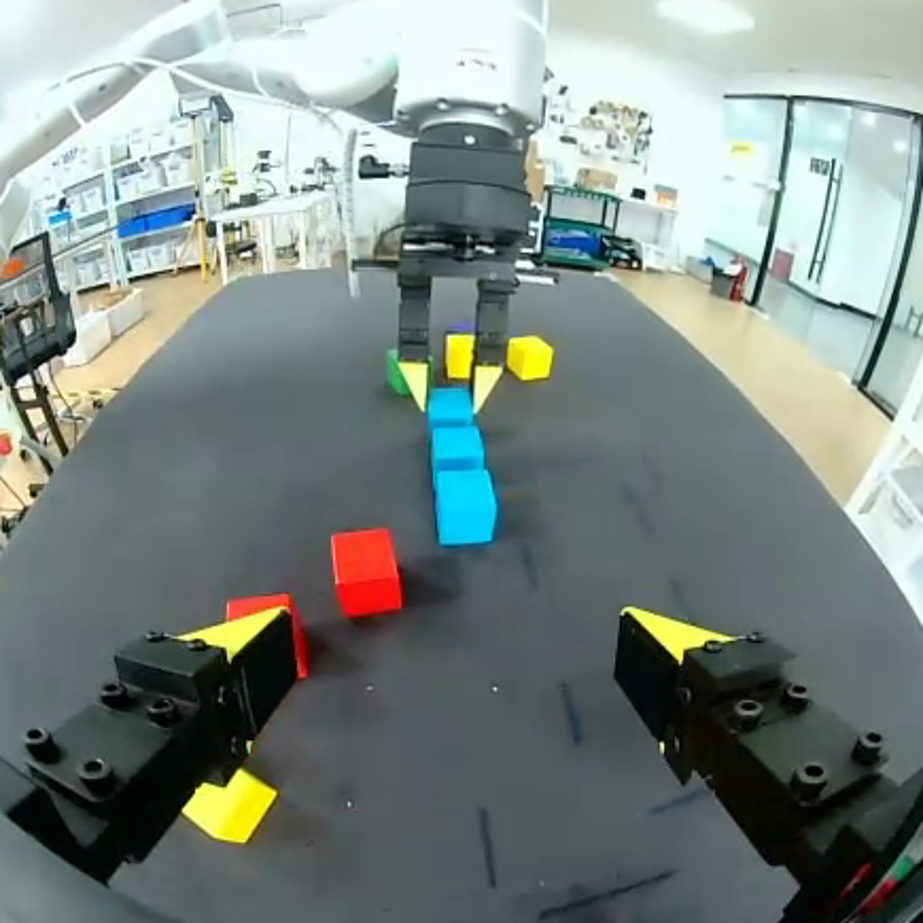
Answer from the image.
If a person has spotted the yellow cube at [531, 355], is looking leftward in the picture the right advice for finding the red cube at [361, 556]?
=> Yes
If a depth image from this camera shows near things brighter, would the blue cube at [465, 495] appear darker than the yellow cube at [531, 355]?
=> No
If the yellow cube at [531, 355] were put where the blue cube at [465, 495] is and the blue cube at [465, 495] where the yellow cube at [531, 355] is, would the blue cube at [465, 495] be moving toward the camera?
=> No
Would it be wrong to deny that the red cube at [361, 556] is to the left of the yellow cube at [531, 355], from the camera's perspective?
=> Yes
